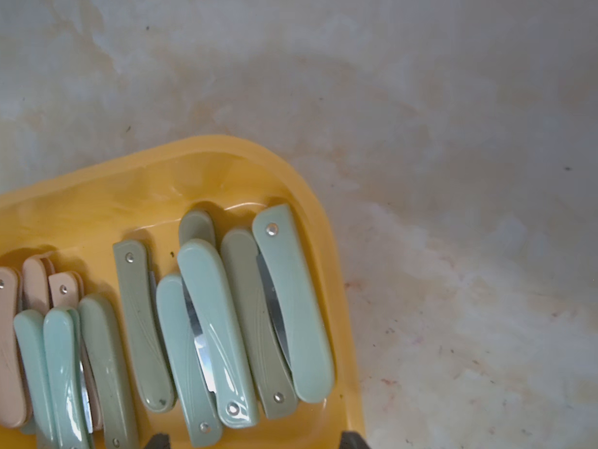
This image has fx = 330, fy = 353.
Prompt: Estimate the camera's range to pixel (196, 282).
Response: 16.5 centimetres

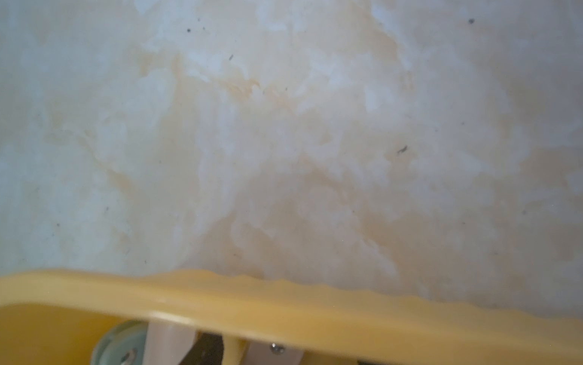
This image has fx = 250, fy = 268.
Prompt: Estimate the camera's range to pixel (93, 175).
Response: 13.0 centimetres

